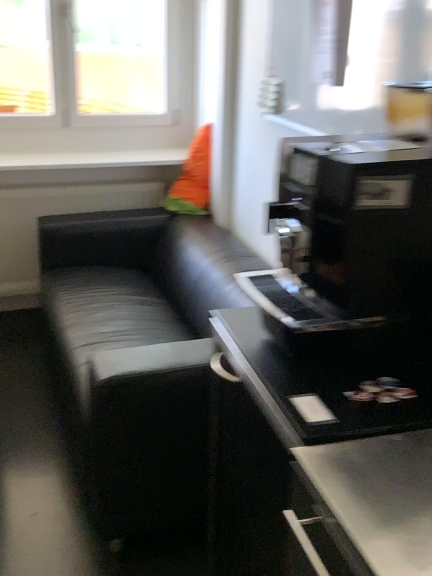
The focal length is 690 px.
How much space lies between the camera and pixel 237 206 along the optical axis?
3.38m

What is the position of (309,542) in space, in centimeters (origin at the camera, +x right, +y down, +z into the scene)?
(15, 40, 112)

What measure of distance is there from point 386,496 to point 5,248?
9.84 feet

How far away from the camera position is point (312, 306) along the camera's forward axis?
4.89 ft

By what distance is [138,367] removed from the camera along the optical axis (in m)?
2.00

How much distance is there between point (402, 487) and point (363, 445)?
4.6 inches

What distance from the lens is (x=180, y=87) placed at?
380 cm

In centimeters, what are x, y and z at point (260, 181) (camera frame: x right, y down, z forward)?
(20, -49, 311)

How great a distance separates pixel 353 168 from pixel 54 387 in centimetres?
220

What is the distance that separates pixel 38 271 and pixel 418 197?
251 cm

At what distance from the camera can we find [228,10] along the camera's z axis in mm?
3272

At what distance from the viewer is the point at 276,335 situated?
5.03 ft

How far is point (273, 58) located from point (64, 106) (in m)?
1.38

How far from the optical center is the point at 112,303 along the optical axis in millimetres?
2963

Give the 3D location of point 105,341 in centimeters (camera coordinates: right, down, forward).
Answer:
(-41, 20, 255)

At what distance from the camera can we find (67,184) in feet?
12.2

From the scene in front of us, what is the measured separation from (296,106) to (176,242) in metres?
0.88

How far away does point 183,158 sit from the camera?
3826 millimetres
